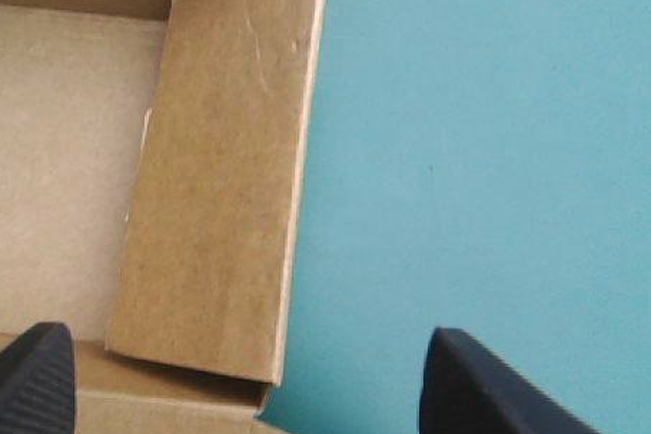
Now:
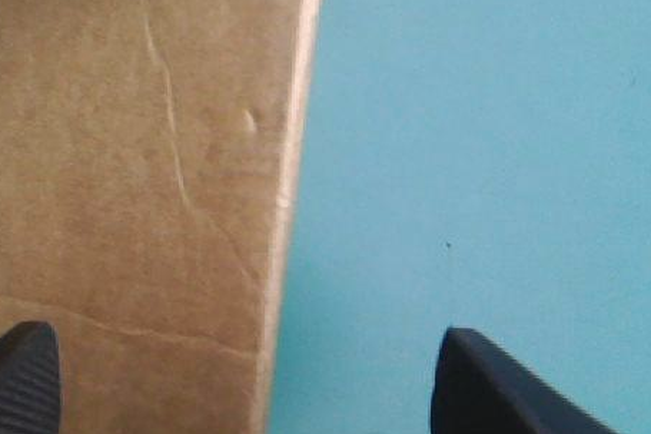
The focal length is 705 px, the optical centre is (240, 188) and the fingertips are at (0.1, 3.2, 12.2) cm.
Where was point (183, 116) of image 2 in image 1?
[263, 51]
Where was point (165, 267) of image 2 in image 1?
[255, 120]
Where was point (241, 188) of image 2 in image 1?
[289, 75]
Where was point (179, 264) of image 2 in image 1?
[261, 117]
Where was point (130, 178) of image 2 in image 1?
[239, 86]
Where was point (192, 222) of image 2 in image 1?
[268, 97]
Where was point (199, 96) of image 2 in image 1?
[271, 40]
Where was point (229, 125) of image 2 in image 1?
[285, 50]
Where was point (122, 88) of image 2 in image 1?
[234, 46]
